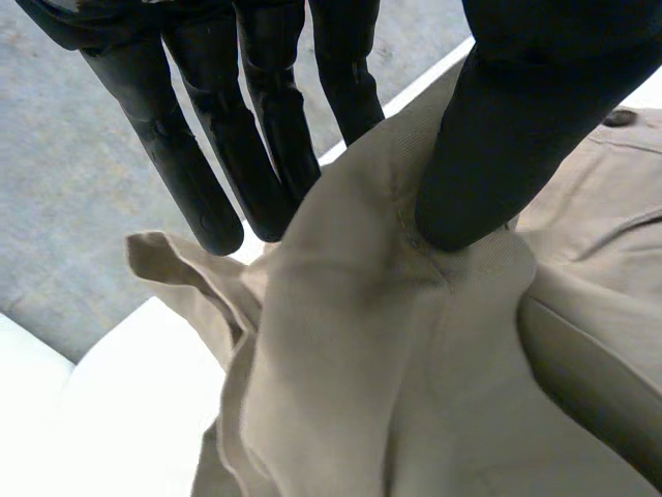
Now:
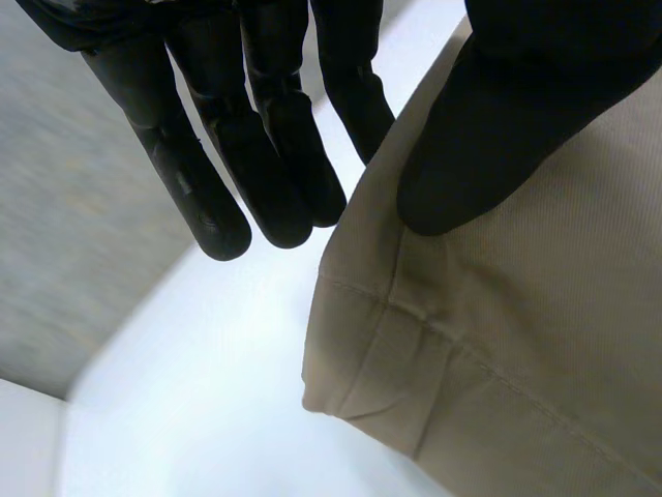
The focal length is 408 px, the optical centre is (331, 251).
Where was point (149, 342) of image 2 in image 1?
[150, 323]
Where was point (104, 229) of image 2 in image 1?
[134, 226]
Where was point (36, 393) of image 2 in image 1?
[56, 354]
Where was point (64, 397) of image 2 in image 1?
[77, 362]
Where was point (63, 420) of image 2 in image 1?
[71, 379]
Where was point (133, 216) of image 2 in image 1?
[159, 219]
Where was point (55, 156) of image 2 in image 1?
[107, 163]
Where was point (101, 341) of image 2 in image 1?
[116, 320]
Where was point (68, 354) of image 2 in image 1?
[87, 326]
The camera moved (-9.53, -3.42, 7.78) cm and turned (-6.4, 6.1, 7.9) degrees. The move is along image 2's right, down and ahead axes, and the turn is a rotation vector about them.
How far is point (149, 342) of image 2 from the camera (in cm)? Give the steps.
Same point in image 1: (150, 323)
Lens distortion: small
Without the rotation = (150, 323) rotated by (6.4, -6.1, -7.9) degrees = (108, 307)
Shift in x = 108 - 149 = -41 px
Pixels from centre = 108 - 331 = -223 px
Depth = (focal length · move right - pixels from centre · move ahead) / shift = (408 · (-9.53) - (-223) · 7.78) / (-41) = (-3888.24 - (-1734.94)) / (-41) = -2153.3 / (-41) = 52.5 cm
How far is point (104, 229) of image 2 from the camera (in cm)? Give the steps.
Same point in image 1: (134, 226)
Lens distortion: small
Without the rotation = (134, 226) rotated by (6.4, -6.1, -7.9) degrees = (70, 210)
Shift in x = 70 - 104 = -34 px
Pixels from centre = 70 - 331 = -261 px
Depth = (focal length · move right - pixels from centre · move ahead) / shift = (408 · (-9.53) - (-261) · 7.78) / (-34) = (-3888.24 - (-2030.58)) / (-34) = -1857.66 / (-34) = 54.6 cm
